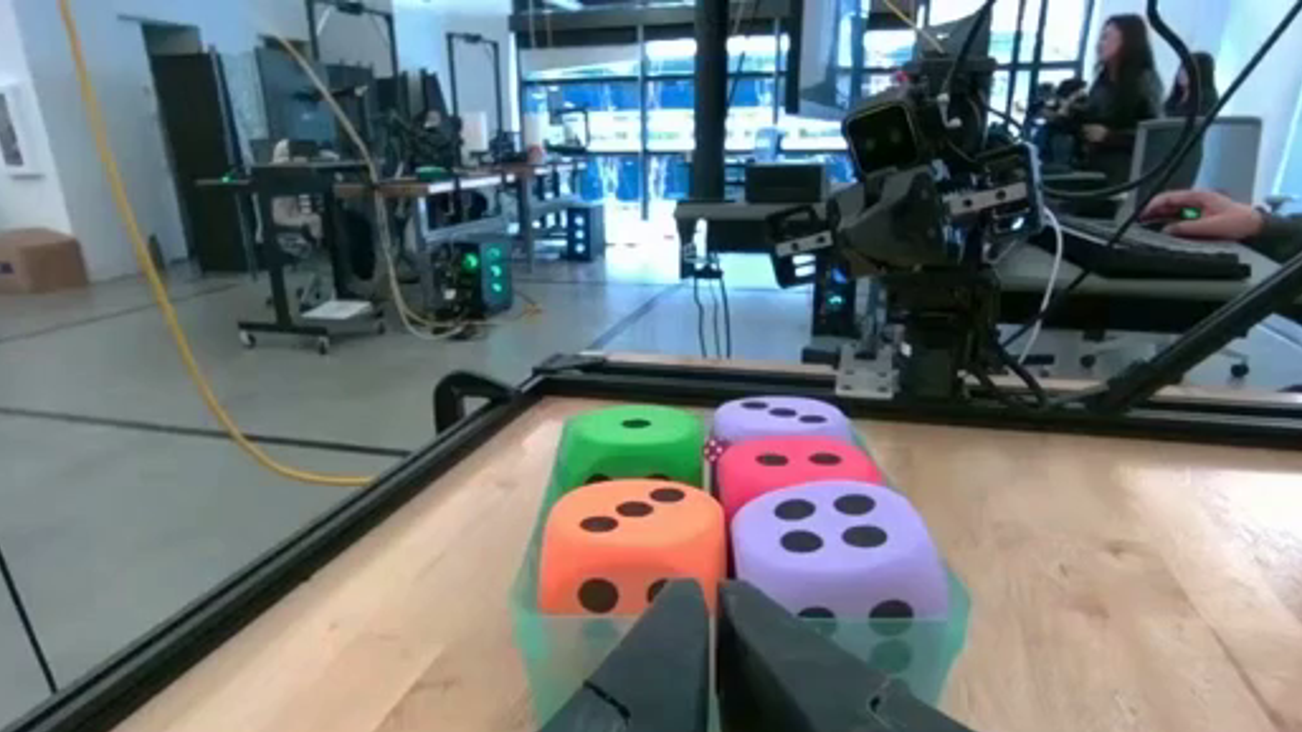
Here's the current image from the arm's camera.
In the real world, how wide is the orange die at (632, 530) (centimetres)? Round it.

About 8 cm, judging by the image.

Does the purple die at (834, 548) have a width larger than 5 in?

nope

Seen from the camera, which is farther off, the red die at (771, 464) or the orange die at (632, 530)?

The red die is the farther one.

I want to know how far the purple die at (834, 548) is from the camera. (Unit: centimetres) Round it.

It's about 33 cm away.

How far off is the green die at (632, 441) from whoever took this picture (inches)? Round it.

About 18 in from the camera.

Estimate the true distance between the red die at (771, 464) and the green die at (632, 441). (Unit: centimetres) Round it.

They're about 8 cm apart.

